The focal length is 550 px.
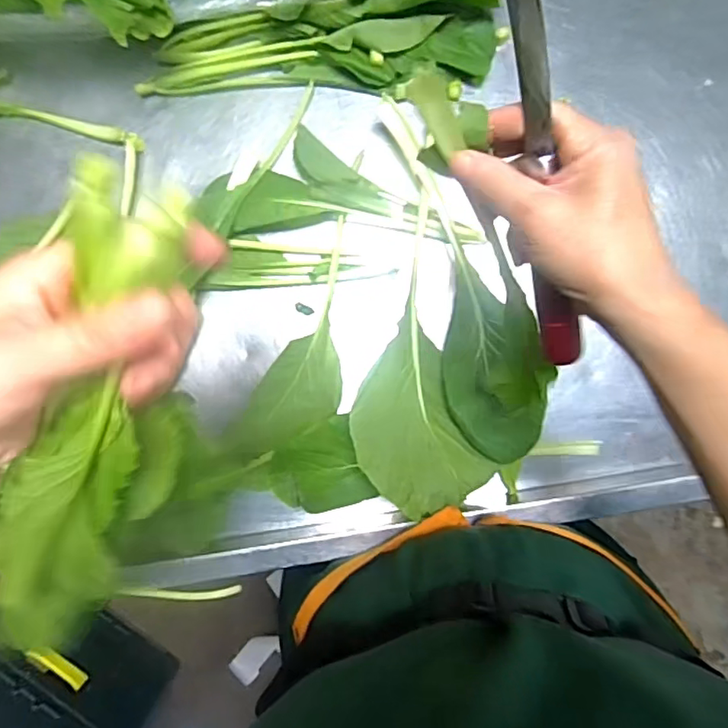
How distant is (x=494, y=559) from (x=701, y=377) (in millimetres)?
191

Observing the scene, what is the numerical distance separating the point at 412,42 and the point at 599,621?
47.4 centimetres

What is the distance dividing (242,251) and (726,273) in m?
0.433

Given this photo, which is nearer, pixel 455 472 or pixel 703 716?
pixel 703 716

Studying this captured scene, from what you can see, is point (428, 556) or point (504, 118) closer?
point (504, 118)

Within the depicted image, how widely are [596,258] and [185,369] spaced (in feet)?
1.224

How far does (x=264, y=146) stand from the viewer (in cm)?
49.4

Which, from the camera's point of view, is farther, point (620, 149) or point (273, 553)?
point (273, 553)

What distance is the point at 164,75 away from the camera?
0.492 metres

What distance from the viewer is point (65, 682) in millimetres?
1022

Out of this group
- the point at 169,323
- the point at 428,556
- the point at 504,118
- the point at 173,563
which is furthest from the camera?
the point at 173,563

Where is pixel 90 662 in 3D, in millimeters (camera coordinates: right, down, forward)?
(-534, 577, 1079)

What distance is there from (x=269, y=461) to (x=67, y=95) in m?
0.405

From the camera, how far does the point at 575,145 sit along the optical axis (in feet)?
0.810

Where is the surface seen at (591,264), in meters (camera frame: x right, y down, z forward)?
(0.101, -0.045, 0.245)

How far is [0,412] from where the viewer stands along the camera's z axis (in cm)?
17.8

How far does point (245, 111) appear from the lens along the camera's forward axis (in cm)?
49.9

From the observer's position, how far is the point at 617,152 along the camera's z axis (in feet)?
0.801

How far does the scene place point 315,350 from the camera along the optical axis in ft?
1.550

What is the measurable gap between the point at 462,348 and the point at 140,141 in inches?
13.99

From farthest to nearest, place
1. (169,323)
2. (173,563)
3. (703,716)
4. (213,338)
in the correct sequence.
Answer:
(213,338)
(173,563)
(703,716)
(169,323)

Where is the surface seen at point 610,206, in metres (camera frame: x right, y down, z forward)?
(0.108, -0.070, 0.241)

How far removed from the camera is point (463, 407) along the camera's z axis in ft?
1.566
